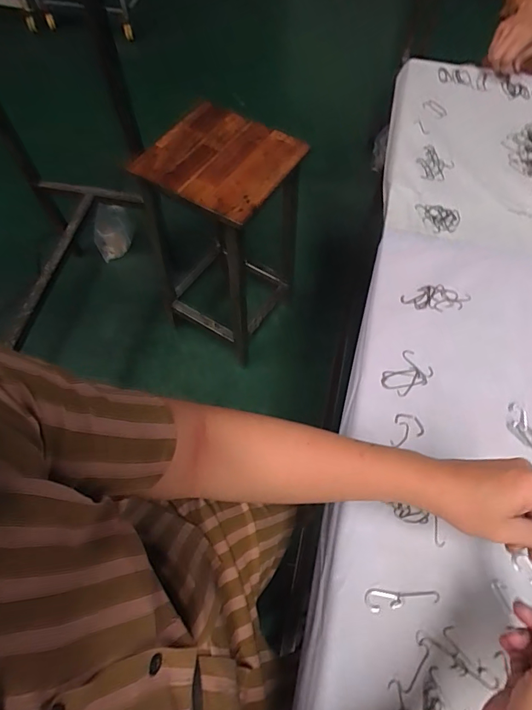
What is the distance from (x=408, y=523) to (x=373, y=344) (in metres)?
0.21

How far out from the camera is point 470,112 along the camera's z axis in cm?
76.0

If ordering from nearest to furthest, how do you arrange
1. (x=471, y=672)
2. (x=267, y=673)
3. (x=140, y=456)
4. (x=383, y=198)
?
(x=140, y=456)
(x=471, y=672)
(x=267, y=673)
(x=383, y=198)

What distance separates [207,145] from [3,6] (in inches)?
76.65

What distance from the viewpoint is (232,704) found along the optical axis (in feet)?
1.22

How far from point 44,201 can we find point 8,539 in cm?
134.5

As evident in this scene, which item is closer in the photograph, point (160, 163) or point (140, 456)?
point (140, 456)

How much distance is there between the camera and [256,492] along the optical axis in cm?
37.0

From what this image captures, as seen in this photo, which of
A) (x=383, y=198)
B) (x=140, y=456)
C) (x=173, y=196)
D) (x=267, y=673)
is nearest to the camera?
(x=140, y=456)

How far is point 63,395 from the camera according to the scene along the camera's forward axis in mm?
264

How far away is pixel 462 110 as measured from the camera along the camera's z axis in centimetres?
76.1

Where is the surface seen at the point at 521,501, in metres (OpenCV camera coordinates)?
(0.191, 0.109, 0.318)

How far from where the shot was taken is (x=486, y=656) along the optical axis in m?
0.40

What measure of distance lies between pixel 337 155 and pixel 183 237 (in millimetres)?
791

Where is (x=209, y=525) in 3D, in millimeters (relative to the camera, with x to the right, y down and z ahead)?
(-68, 207, 520)

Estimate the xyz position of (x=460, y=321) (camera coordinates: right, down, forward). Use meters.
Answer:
(0.256, -0.044, 0.563)

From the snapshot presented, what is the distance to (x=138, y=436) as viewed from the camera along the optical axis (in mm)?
301

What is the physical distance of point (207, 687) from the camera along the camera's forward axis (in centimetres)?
35.8

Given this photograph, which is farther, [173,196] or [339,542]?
[173,196]

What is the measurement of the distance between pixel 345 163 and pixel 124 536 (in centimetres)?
180.1

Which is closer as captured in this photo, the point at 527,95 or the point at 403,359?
the point at 403,359

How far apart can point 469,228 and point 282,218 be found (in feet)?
2.44

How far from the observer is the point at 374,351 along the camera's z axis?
1.753 feet
